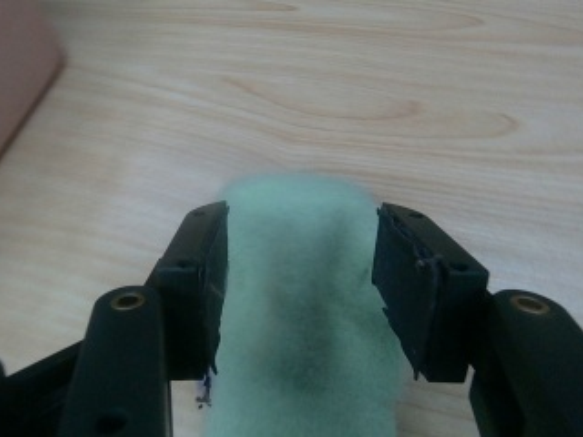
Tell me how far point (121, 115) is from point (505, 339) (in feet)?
0.645

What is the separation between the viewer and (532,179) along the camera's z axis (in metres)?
0.171

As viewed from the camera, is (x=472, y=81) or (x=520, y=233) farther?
(x=472, y=81)

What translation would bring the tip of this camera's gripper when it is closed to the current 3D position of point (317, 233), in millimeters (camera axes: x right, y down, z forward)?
(7, -2, 8)

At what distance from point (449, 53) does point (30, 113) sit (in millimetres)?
221

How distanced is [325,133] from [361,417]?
124 mm

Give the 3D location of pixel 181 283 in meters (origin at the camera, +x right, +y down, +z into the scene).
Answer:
(-0.019, 0.011, 0.069)

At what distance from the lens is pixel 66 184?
18.3 centimetres

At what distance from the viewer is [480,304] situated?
0.071 meters

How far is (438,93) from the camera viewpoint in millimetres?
193

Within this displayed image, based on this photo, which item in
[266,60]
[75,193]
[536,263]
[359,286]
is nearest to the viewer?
[359,286]

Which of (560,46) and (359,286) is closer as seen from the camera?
(359,286)

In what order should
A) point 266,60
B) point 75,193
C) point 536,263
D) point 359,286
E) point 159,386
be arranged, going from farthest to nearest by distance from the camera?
point 266,60 > point 75,193 > point 536,263 > point 359,286 > point 159,386

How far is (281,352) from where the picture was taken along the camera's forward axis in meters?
0.109

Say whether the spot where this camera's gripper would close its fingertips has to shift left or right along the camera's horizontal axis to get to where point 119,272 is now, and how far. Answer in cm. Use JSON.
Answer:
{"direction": "left", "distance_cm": 7.4}

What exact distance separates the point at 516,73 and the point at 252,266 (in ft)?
0.528

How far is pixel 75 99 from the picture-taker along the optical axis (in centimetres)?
20.6

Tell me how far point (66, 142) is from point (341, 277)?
16.1cm

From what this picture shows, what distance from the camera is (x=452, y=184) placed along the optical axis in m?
0.172

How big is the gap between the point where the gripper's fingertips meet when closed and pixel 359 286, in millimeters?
23

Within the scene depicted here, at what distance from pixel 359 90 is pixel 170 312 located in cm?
16.0

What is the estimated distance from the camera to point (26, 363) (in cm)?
14.9

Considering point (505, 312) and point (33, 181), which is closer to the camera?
point (505, 312)

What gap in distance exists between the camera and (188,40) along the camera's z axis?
220 millimetres

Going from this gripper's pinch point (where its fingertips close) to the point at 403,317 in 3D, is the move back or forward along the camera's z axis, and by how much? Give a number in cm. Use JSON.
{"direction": "back", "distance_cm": 3.4}

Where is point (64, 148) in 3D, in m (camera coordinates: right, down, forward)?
(-0.115, -0.036, 0.193)

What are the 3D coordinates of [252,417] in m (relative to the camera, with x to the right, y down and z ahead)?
(-0.010, 0.052, 0.102)
